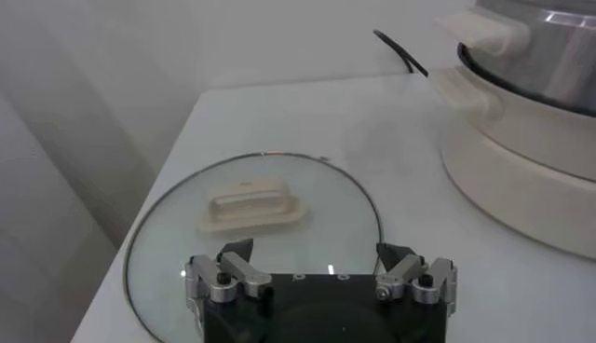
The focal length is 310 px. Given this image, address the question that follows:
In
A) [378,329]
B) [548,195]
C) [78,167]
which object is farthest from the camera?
[78,167]

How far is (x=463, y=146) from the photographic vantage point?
1.201 ft

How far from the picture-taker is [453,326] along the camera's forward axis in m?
0.265

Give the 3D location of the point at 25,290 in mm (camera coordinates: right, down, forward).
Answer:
(-463, 198, 513)

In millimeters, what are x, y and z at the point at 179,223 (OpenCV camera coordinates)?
(-145, 60, 367)

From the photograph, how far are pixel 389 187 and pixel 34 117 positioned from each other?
766 mm

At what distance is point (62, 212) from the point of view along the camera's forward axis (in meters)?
0.609

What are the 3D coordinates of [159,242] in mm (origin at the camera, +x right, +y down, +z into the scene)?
(-158, 79, 345)

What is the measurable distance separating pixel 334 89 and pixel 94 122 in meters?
0.544

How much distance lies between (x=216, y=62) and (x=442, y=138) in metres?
0.457

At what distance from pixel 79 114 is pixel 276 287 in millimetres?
729

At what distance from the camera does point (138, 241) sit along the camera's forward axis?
34.8 centimetres

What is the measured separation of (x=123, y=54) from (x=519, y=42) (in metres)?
0.650

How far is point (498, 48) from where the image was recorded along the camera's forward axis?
0.837 ft

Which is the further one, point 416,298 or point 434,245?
point 434,245

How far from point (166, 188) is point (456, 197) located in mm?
385

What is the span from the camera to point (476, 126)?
328mm

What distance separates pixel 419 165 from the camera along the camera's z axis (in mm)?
434

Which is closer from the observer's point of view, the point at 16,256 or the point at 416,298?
the point at 416,298

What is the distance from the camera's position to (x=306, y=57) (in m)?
0.634

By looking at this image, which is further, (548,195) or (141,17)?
(141,17)

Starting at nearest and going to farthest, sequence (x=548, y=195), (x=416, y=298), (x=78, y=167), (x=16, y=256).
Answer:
(x=416, y=298), (x=548, y=195), (x=16, y=256), (x=78, y=167)

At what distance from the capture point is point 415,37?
24.34 inches
